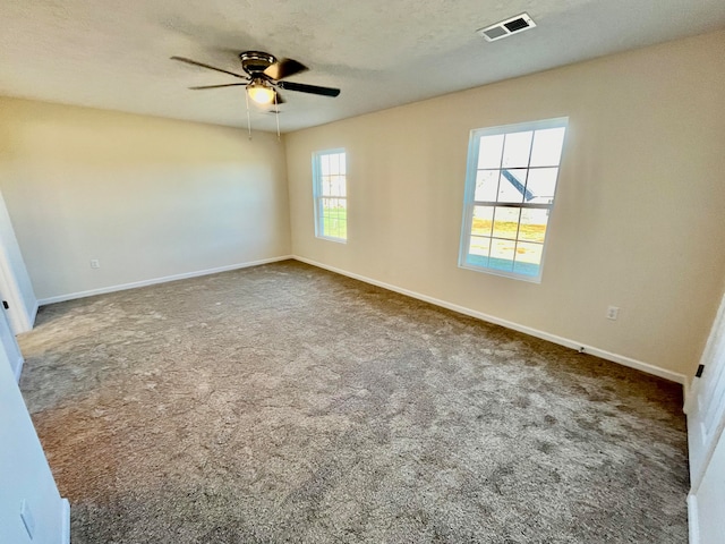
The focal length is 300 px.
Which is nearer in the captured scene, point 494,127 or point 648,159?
point 648,159

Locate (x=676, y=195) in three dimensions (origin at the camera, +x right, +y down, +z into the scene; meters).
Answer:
(2.21, -0.54, 2.12)

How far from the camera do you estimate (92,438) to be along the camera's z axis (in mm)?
1791

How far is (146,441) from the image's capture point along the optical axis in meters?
1.76

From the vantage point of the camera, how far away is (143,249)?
176 inches

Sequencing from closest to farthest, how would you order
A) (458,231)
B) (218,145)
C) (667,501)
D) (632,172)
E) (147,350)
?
1. (667,501)
2. (632,172)
3. (147,350)
4. (458,231)
5. (218,145)

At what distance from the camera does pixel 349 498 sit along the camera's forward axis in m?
1.43

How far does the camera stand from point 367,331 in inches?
122

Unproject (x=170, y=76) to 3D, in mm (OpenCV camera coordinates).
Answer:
(-1706, -1736, 2672)

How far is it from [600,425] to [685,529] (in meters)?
0.61

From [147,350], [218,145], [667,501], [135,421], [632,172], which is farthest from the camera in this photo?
[218,145]

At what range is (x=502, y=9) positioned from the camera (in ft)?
5.49

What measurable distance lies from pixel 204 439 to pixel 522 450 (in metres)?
1.84

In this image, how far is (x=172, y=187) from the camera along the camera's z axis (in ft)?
14.9

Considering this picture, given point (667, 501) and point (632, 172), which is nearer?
point (667, 501)

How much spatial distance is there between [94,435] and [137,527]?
0.82m

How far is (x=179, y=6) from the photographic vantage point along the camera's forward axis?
5.38ft

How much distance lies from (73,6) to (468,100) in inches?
119

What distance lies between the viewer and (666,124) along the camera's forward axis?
2.08 metres

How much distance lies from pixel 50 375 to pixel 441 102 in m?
4.35

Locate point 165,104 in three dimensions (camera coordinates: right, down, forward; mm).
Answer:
(-2340, -1989, 3580)

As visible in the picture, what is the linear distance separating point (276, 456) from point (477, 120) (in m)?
3.31

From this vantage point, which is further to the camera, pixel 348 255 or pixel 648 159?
pixel 348 255
